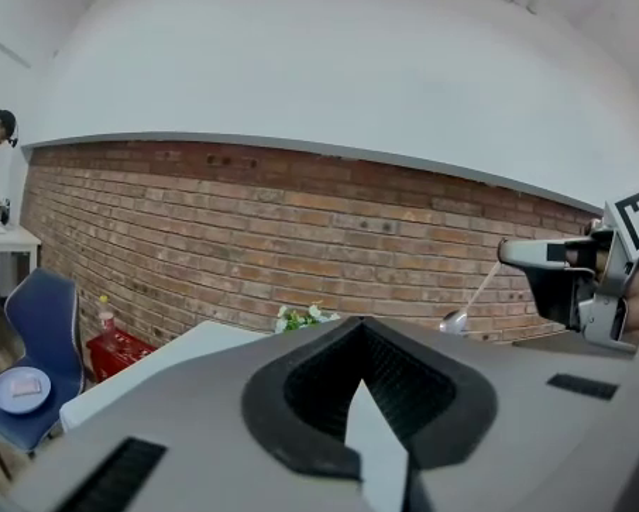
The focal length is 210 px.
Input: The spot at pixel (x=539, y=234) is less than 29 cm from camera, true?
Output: nope
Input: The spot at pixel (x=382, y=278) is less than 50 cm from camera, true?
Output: nope
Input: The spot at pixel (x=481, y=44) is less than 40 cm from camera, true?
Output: nope
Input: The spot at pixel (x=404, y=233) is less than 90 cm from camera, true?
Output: yep
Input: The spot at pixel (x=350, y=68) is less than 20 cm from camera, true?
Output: nope
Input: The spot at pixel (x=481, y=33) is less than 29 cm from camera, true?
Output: nope
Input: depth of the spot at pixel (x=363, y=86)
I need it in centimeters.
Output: 55.7 cm
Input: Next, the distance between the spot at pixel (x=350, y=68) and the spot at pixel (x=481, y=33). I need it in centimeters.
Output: 73.3 cm
